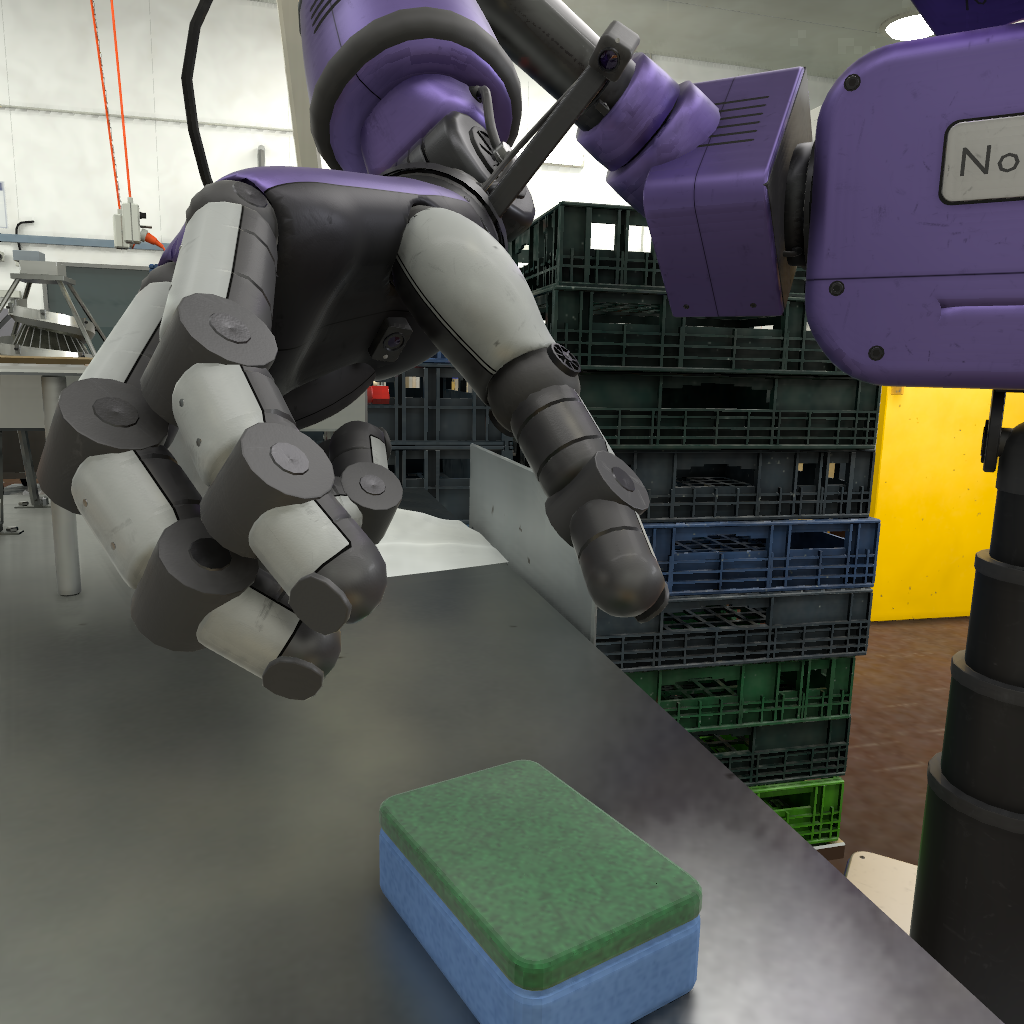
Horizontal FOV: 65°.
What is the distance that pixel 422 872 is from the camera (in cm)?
24.4

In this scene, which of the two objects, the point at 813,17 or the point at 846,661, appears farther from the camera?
the point at 813,17

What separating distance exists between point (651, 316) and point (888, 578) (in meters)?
2.257

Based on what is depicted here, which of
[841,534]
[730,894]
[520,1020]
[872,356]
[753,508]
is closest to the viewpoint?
[520,1020]

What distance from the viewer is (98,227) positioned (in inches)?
297.00

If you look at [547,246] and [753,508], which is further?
[753,508]

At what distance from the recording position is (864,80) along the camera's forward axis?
772mm

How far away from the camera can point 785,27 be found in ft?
25.835

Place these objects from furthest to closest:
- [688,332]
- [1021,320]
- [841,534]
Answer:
[841,534]
[688,332]
[1021,320]

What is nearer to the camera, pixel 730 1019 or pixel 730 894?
pixel 730 1019

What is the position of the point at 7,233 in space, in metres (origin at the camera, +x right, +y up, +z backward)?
(-4.598, 2.538, -7.363)

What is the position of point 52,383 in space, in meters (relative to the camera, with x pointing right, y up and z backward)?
(-0.333, 0.093, -0.585)

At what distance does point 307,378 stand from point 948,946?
982 millimetres

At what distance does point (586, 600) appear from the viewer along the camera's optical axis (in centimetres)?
55.5

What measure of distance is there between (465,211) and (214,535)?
0.245 meters

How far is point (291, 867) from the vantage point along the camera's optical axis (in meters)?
0.289

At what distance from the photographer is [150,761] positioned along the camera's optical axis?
0.363 metres

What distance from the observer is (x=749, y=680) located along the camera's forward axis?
1.465 metres

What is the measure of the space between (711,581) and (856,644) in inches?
12.74

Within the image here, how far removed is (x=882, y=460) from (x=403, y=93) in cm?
329.8

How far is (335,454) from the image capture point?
1.051 ft

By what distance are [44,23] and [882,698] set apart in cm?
856.7

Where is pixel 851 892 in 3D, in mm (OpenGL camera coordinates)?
(119, -133, -282)
